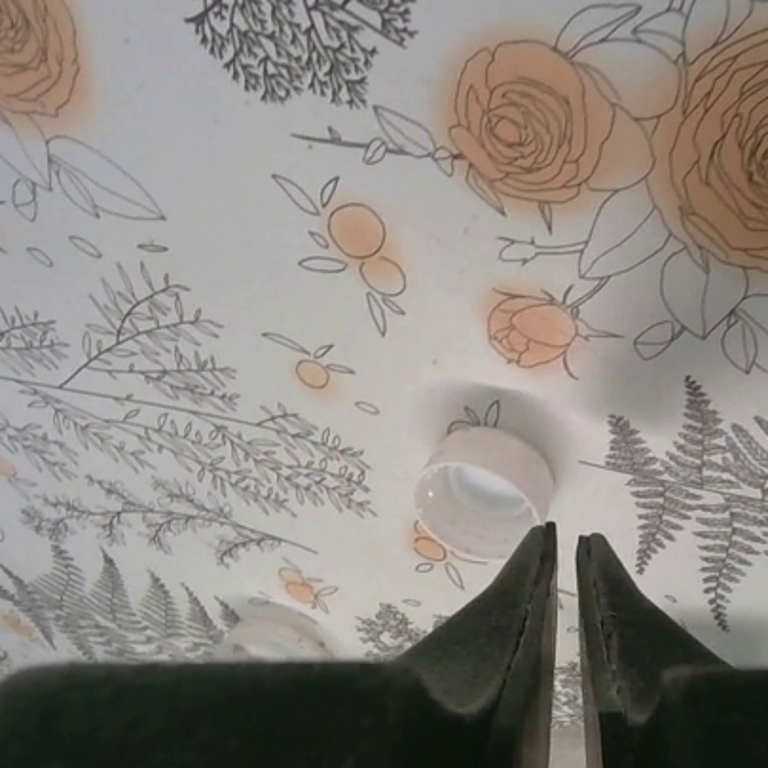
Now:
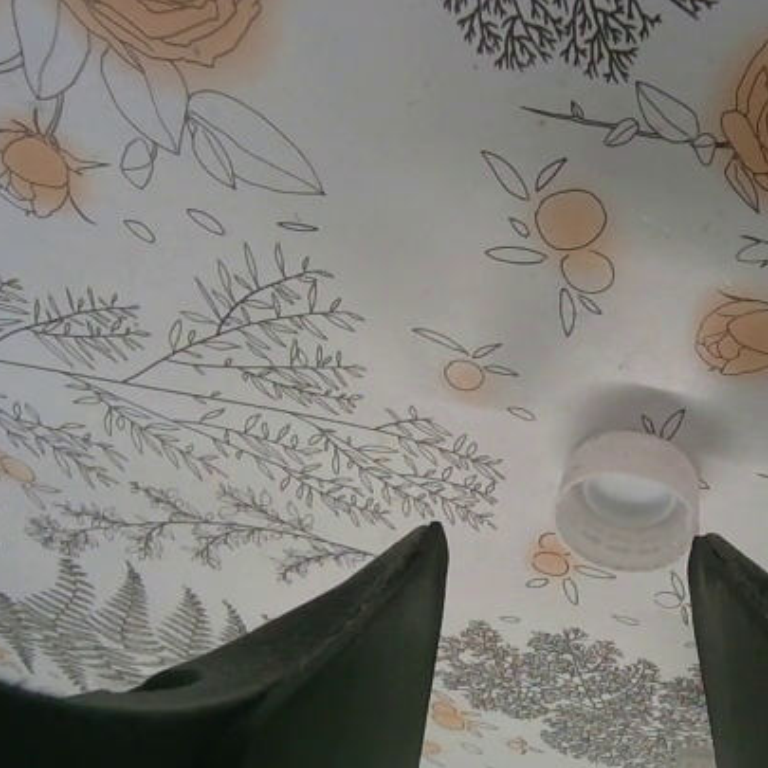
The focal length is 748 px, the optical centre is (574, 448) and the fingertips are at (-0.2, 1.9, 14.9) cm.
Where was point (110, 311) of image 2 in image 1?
[35, 326]
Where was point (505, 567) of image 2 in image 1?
[394, 552]
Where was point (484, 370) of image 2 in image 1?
[327, 369]
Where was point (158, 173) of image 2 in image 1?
[41, 207]
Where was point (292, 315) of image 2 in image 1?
[169, 325]
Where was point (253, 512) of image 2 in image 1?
[183, 502]
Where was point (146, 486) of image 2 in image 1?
[98, 479]
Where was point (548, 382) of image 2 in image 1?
[380, 378]
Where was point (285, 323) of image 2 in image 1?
[165, 332]
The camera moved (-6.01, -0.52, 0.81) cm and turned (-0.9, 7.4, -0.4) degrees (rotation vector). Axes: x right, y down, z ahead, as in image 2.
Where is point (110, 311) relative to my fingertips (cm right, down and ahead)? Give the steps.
In image 1: (35, 326)
Lens distortion: small
Without the rotation = (35, 326) rotated by (0.9, -7.4, 0.4) degrees = (-129, 295)
Shift in x = -129 - 110 = -239 px
Pixels from centre = -129 - 574 = -703 px
Depth = (focal length · move right - pixels from centre · move ahead) / shift = (748 · (-6.01) - (-703) · 0.81) / (-239) = (-4495.48 - (-569.43)) / (-239) = -3926.05 / (-239) = 16.4 cm
Right of the camera = (x - centre x) · depth / focal length = (110 - 574) · 16.4 / 748 = -10.2 cm
Down from the camera = (y - centre y) · depth / focal length = (311 - 448) · 16.4 / 748 = -3.0 cm
From the fingertips = (right, down, depth) - fingertips = (-10.2, -3.0, 16.4) - (-0.2, 1.9, 14.9) = (-10.0, -4.9, 1.5) cm
Would closing now pinch that exact spot? no
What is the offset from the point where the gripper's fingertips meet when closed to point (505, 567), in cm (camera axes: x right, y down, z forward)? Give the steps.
In image 1: (394, 552)
Lens distortion: small
Without the rotation = (394, 552) rotated by (0.9, -7.4, 0.4) degrees = (288, 542)
Shift in x = 288 - 505 = -217 px
Pixels from centre = 288 - 574 = -286 px
Depth = (focal length · move right - pixels from centre · move ahead) / shift = (748 · (-6.01) - (-286) · 0.81) / (-217) = (-4495.48 - (-231.66)) / (-217) = -4263.82 / (-217) = 19.6 cm
Right of the camera = (x - centre x) · depth / focal length = (505 - 574) · 19.6 / 748 = -1.8 cm
Down from the camera = (y - centre y) · depth / focal length = (567 - 448) · 19.6 / 748 = 3.1 cm
From the fingertips = (right, down, depth) - fingertips = (-1.8, 3.1, 19.6) - (-0.2, 1.9, 14.9) = (-1.6, 1.2, 4.7) cm
Would closing now pinch that exact spot? no
